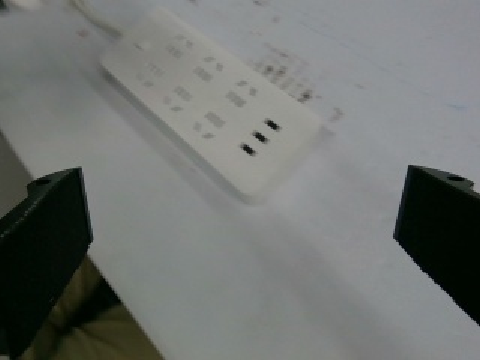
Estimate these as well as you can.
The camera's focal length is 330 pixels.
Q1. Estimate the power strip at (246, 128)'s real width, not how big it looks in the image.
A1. approx. 8.8 cm

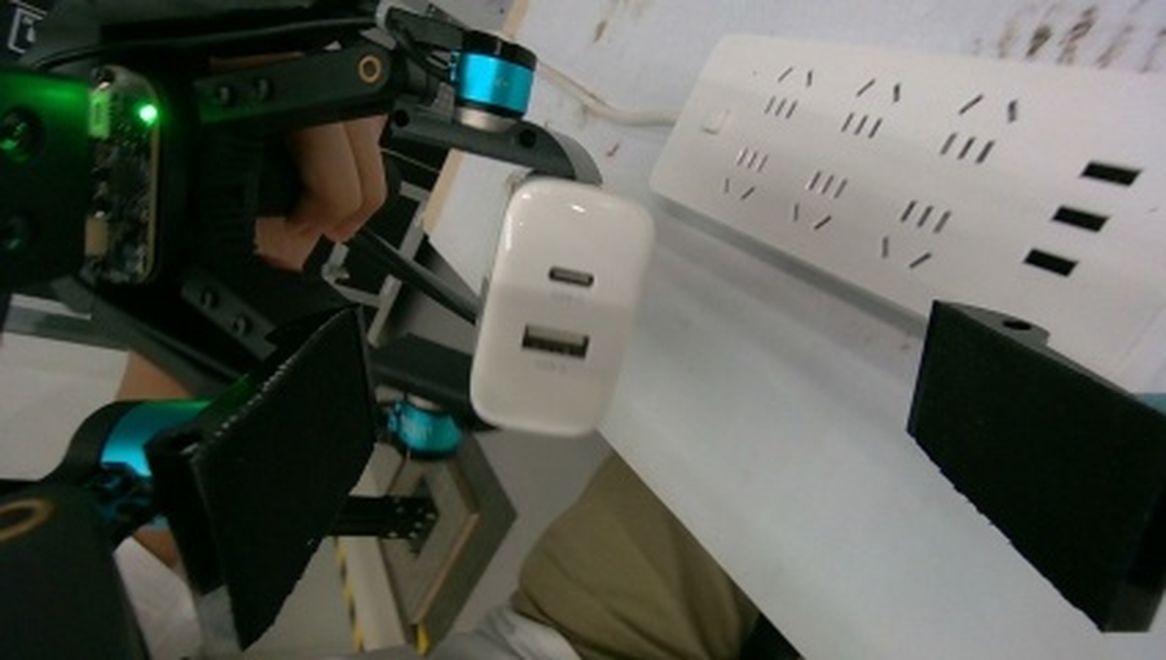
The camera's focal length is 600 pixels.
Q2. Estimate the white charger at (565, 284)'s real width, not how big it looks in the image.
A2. approx. 2.9 cm

